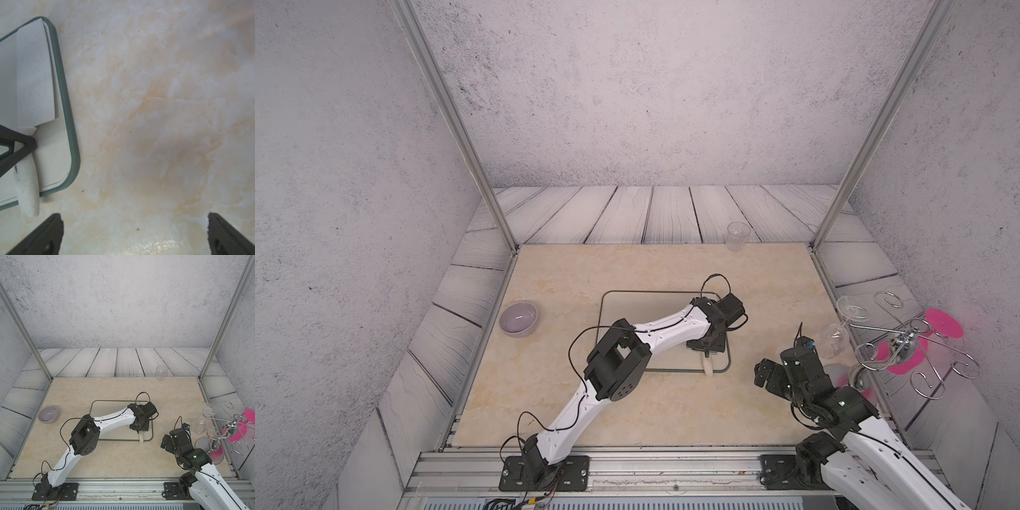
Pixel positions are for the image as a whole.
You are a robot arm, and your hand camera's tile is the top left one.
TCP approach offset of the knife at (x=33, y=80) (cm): 17.7
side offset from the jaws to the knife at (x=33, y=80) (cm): 16.9 left
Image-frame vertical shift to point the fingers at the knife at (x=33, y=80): up
